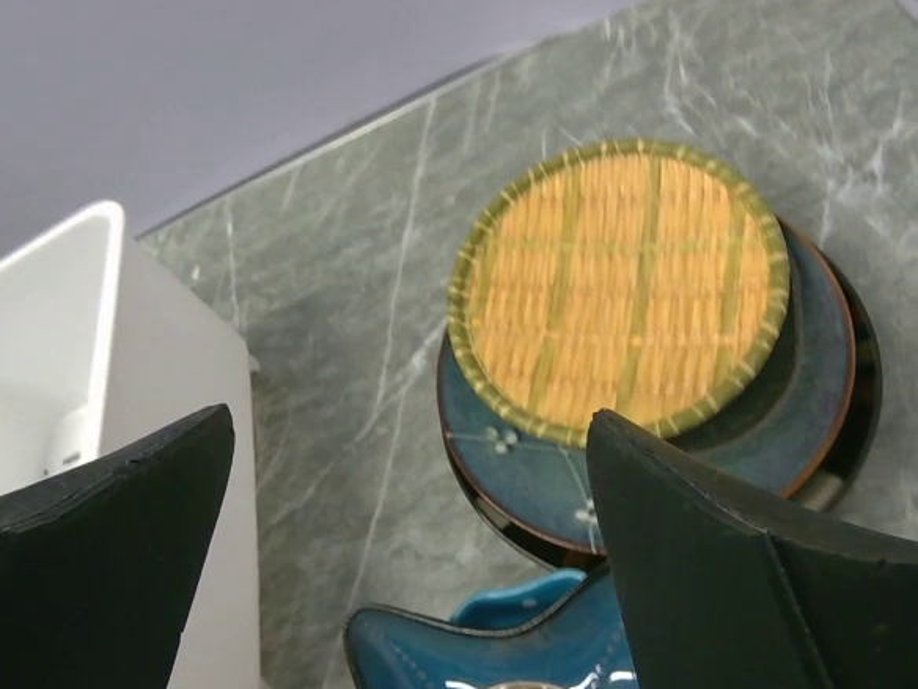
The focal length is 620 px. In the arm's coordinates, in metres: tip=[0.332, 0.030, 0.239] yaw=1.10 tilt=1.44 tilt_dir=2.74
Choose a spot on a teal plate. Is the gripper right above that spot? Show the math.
Teal plate: pixel (777, 431)
Going straight down, the gripper lands at: (619, 586)
Offset right in the image ≈ 0.090 m
Offset up in the image ≈ 0.051 m
Image right, in the arm's axes = (cos(yaw), sin(yaw)) = (cos(1.10), sin(1.10)) = (0.454, 0.891)
Image up, in the arm's axes = (-sin(yaw), cos(yaw)) = (-0.891, 0.454)
Move = offset right · image right + offset up · image up = 0.090 · (0.454, 0.891) + 0.051 · (-0.891, 0.454) = (-0.005, 0.103) m
Target = tip + move = (0.332, 0.030) + (-0.005, 0.103) = (0.327, 0.133) m
Distance to move = √((-0.005)² + 0.103²) = 0.103 m
Lined up (within 0.02 m)? 0.103 ≥ 0.02, so no
